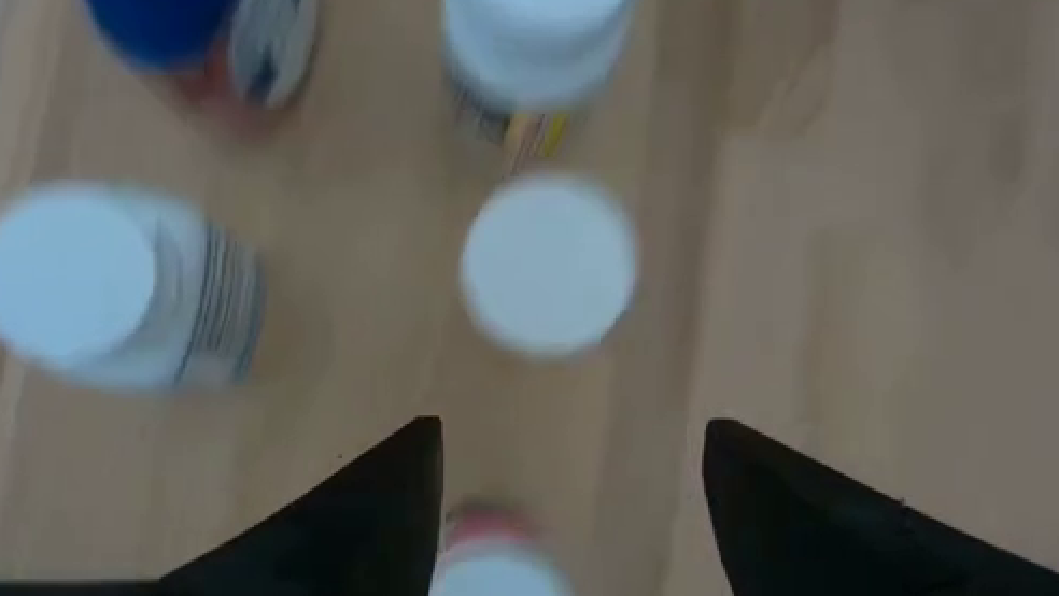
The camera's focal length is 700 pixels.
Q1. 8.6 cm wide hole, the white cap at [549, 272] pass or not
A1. yes

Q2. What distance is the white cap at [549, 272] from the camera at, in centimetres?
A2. approximately 17.8 cm

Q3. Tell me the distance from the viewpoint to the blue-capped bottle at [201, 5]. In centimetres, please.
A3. approximately 16.6 cm

